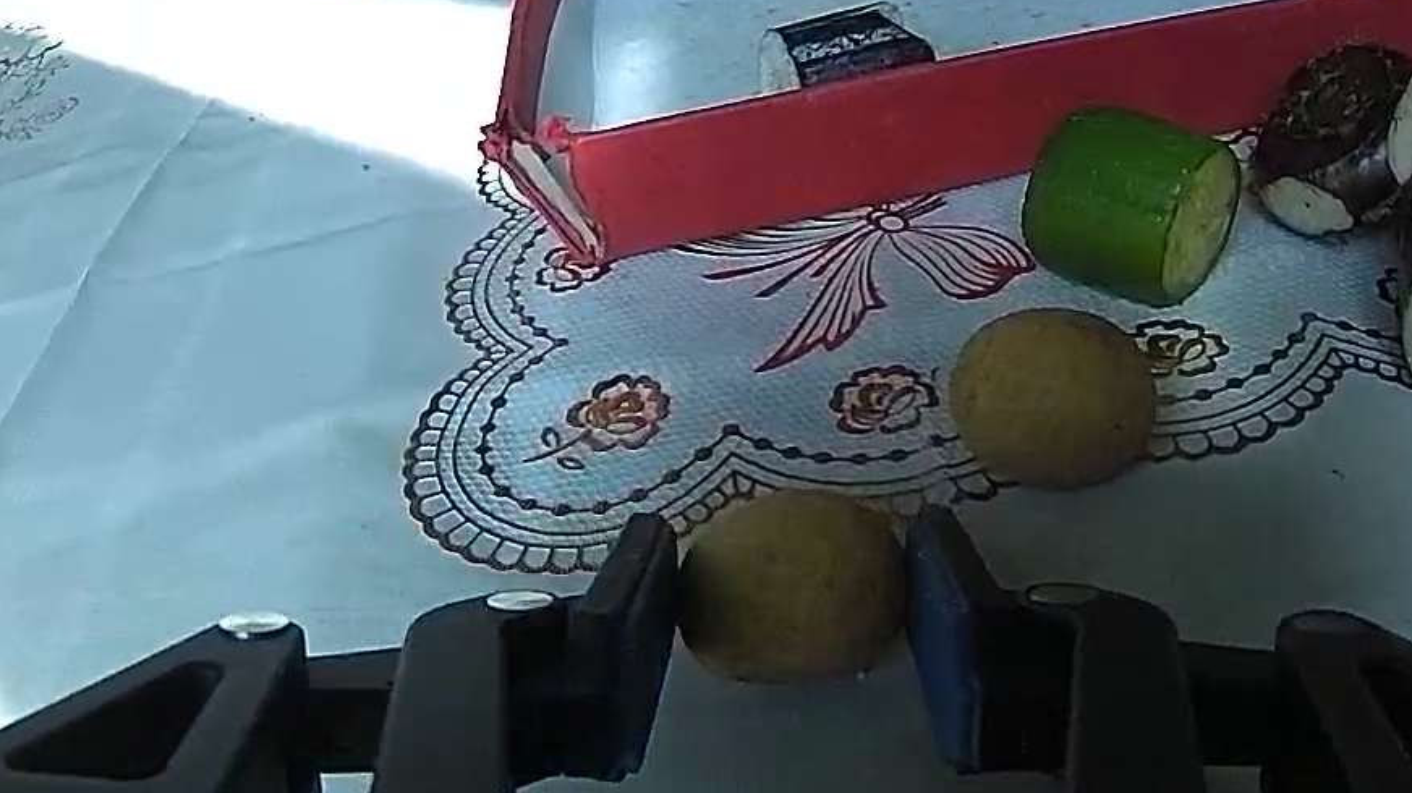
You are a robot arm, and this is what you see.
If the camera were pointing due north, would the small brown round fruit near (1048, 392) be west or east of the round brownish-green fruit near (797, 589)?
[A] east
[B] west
A
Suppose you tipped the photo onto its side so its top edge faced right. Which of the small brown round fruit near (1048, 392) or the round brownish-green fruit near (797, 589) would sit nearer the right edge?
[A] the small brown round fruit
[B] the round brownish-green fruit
A
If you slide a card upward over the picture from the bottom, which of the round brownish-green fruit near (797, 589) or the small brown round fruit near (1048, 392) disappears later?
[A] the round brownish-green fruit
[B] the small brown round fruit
B
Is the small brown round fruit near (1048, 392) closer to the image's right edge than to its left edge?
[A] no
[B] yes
B
